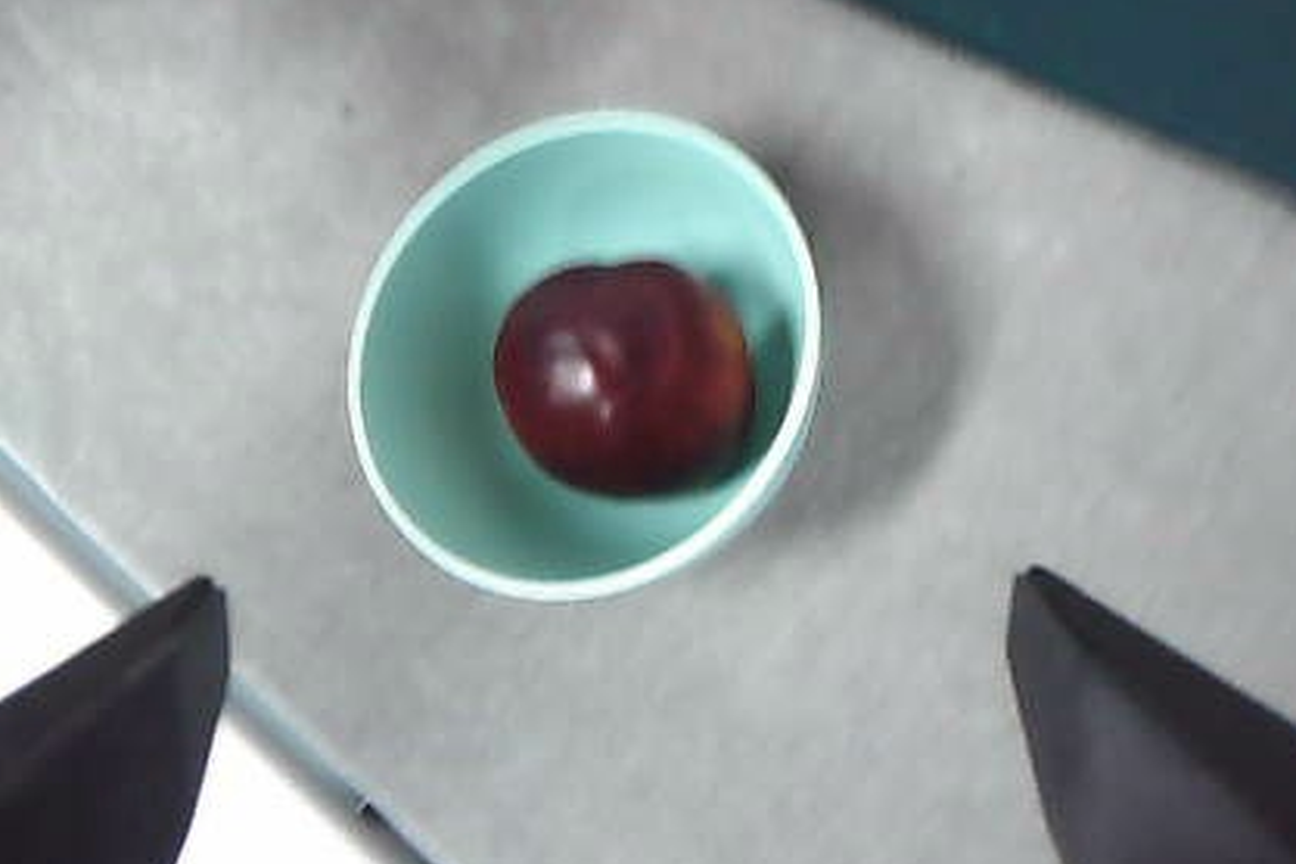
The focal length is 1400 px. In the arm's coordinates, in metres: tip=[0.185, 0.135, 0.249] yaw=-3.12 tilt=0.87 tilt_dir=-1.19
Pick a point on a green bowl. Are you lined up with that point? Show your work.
Green bowl: pixel (610, 184)
Where the gripper would land if it went straight down: (1008, 808)
Error right in the image ~ -0.080 m
Error up in the image ~ 0.152 m
Image right, in the arm's axes = (cos(yaw), sin(yaw)) = (cos(-3.12), sin(-3.12)) = (-1.000, -0.022)
Image up, in the arm's axes = (-sin(yaw), cos(yaw)) = (0.022, -1.000)
Move = error right * image right + error up * image up = -0.080 * (-1.000, -0.022) + 0.152 * (0.022, -1.000) = (0.083, -0.150) m
Goal = tip + move = (0.185, 0.135) + (0.083, -0.150) = (0.268, -0.015) m
Length of the move = sqrt(0.083**2 + (-0.150)**2) = 0.171 m
Lined up (within 0.02 m)? 0.171 >= 0.02, so no
